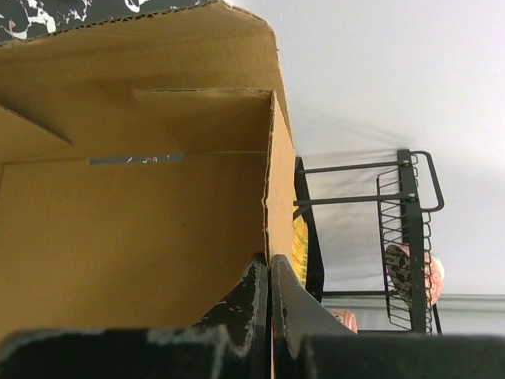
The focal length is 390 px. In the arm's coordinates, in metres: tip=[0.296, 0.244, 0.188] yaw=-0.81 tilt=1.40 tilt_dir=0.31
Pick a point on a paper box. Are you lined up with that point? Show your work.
Paper box: at (73, 234)
Spot straight below the gripper: (4, 271)
Gap right in the image ≈ 0.012 m
Gap up in the image ≈ 0.019 m
Image right, in the arm's axes = (cos(yaw), sin(yaw)) = (cos(-0.81), sin(-0.81)) = (0.689, -0.724)
Image up, in the arm's axes = (-sin(yaw), cos(yaw)) = (0.724, 0.689)
Move = gap right × image right + gap up × image up = 0.012 × (0.689, -0.724) + 0.019 × (0.724, 0.689) = (0.022, 0.004) m
Target = tip + move = (0.296, 0.244) + (0.022, 0.004) = (0.318, 0.248) m
Length of the move = √(0.022² + 0.004²) = 0.022 m
Lined up (within 0.02 m)? 0.022 ≥ 0.02, so no
